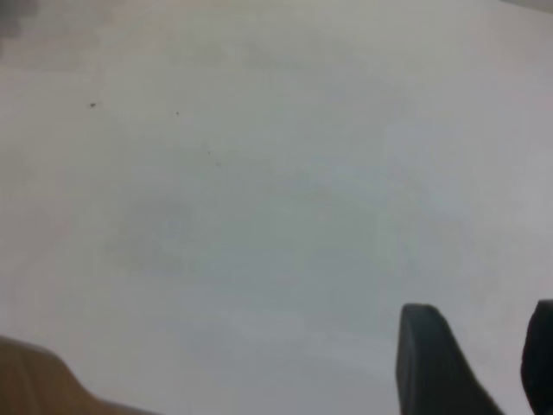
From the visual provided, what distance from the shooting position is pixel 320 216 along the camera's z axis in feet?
1.632

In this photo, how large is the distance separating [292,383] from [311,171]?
0.206m

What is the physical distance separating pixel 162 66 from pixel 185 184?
157mm

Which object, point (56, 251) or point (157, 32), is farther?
point (157, 32)

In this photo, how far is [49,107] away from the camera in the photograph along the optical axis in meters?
0.537

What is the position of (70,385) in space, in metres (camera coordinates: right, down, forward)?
(-0.154, 0.133, 0.406)

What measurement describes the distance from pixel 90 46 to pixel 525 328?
52.1 centimetres

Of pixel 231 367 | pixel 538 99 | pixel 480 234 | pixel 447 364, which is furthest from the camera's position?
pixel 538 99

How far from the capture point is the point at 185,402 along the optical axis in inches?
15.96

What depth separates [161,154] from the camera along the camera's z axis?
519mm

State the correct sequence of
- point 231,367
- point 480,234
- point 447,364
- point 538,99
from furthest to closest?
point 538,99 → point 480,234 → point 231,367 → point 447,364

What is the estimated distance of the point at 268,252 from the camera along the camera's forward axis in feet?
1.555

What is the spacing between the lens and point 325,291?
1.507ft

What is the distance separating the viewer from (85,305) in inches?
17.21

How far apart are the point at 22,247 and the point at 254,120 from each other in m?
0.252

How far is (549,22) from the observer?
2.193 feet

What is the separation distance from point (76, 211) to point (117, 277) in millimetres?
77

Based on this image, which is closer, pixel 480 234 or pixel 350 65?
pixel 480 234

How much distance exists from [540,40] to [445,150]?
0.230m

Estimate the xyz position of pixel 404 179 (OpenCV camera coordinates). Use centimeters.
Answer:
(13.3, -3.3, 52.7)

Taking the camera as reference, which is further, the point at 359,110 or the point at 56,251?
the point at 359,110

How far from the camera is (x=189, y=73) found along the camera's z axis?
22.64 inches

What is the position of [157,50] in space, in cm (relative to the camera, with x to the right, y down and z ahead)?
(-12.7, -18.0, 58.8)
